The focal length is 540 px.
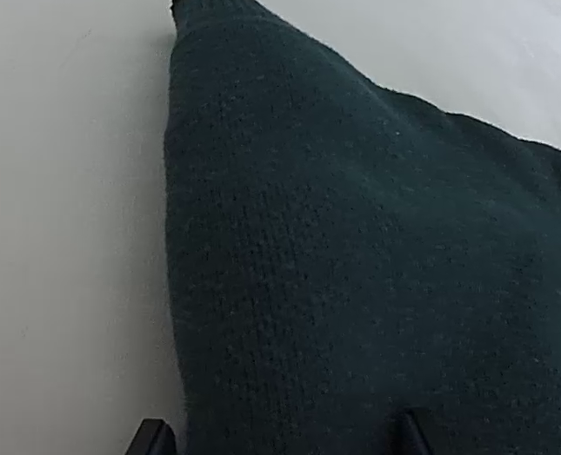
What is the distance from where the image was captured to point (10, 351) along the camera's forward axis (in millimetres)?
123

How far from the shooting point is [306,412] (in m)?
0.111

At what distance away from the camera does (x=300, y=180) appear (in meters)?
0.149

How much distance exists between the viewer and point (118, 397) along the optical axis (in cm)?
12.6

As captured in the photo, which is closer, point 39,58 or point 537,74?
point 39,58

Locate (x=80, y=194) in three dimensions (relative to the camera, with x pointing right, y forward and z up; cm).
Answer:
(-6.3, 16.2, 1.2)

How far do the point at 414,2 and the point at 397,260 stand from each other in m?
0.293

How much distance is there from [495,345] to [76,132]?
15.4 centimetres

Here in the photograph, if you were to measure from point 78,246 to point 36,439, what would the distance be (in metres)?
0.059

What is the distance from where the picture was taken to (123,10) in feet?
0.776

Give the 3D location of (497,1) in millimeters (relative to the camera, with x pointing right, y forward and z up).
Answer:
(206, 454, 223)

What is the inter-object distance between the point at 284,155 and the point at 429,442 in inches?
3.47

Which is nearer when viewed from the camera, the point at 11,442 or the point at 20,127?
the point at 11,442

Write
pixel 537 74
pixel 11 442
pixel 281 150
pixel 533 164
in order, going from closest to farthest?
1. pixel 11 442
2. pixel 281 150
3. pixel 533 164
4. pixel 537 74

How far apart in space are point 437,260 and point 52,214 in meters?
0.116

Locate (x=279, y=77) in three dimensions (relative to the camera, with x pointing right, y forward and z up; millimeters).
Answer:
(0, 172, 49)

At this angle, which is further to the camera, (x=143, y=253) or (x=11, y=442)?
(x=143, y=253)

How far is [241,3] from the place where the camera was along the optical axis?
0.201m

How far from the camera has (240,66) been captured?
0.173 m

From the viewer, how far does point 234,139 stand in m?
0.154

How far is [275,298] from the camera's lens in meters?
0.125

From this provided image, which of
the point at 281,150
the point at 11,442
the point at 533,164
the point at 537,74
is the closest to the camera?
the point at 11,442

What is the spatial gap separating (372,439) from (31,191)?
0.406ft
